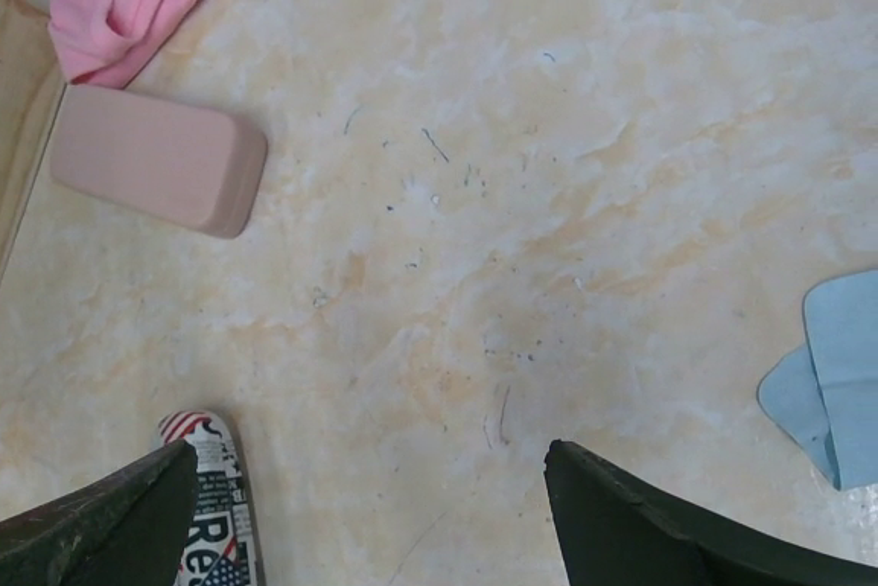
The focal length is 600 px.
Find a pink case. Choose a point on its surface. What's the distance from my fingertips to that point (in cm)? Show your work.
Where the fingertips would meet: at (376, 451), depth ≈ 14.9 cm
Pink case: at (180, 163), depth ≈ 34.4 cm
Forward = object depth - fingertip depth = 34.4 - 14.9 = 19.5 cm
Right of the fingertips ≈ -11.9 cm
Down from the fingertips ≈ -14.0 cm
Straight-line distance = √(forward² + right² + down²) = √(19.5² + (-11.9)² + (-14.0)²) = 26.8 cm
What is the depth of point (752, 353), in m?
0.24
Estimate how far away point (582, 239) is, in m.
0.27
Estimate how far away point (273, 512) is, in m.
0.34
